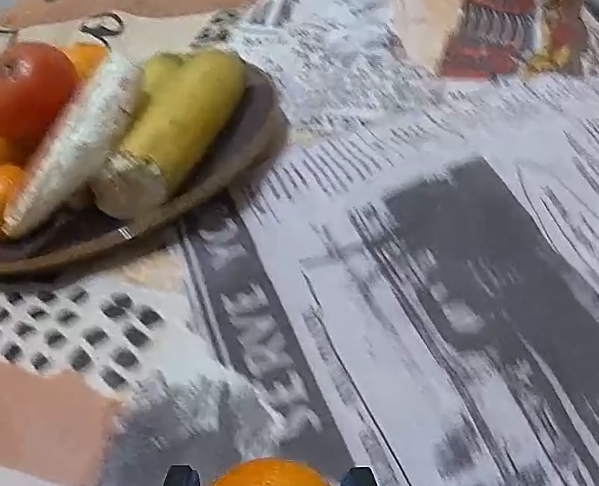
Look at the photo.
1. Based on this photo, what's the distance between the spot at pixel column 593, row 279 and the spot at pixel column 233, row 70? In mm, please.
198 mm.
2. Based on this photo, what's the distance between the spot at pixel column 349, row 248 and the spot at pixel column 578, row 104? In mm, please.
179 mm.
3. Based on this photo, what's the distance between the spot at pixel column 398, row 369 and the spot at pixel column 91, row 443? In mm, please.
103 mm.
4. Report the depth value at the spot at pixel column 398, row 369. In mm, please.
162 mm.
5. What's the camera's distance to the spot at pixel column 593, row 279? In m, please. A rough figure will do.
0.18 m.
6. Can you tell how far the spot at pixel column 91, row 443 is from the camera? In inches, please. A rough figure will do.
6 in.
